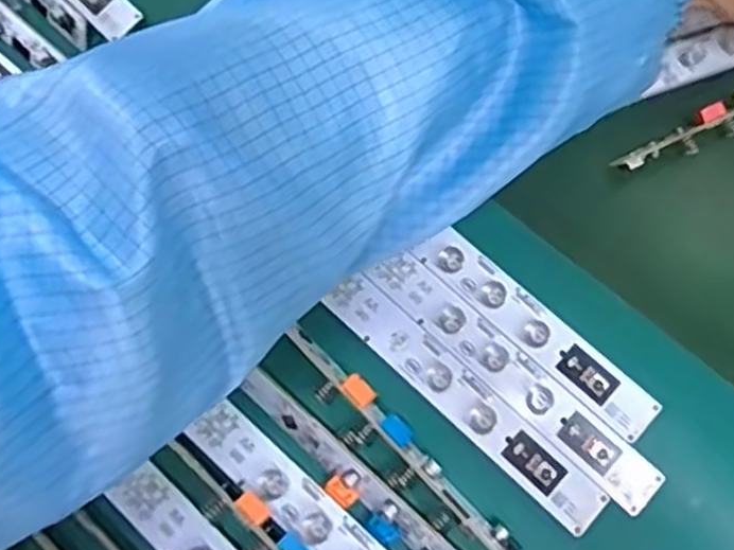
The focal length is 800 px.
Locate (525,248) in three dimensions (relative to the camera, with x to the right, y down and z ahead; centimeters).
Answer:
(7.7, -1.3, 37.7)

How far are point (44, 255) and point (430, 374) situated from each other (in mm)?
181

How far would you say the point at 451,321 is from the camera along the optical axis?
0.355m

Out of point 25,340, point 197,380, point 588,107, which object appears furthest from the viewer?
point 588,107

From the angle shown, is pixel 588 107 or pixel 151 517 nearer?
pixel 588 107

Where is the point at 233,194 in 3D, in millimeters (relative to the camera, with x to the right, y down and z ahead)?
(-36, -23, 234)

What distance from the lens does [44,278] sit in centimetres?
21.0

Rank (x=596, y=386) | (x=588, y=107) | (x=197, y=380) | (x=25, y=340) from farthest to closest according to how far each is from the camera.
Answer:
1. (x=596, y=386)
2. (x=588, y=107)
3. (x=197, y=380)
4. (x=25, y=340)

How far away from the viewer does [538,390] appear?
340mm

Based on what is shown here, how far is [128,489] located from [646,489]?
21.0 cm

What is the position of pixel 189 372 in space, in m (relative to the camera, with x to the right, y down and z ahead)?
(-0.051, 0.028, 0.250)

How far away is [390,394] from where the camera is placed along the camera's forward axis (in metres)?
0.355

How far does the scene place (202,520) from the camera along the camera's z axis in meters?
0.338

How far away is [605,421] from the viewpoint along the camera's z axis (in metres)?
0.335

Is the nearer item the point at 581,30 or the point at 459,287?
the point at 581,30

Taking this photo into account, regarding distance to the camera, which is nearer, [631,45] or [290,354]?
[631,45]

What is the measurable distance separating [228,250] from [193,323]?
0.94 inches

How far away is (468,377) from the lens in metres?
0.347

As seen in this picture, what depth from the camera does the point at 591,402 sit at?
339 millimetres

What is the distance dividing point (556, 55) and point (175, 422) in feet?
0.567

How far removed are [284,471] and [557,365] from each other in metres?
0.122

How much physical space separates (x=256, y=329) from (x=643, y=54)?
168 millimetres

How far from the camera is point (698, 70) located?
39.4 centimetres
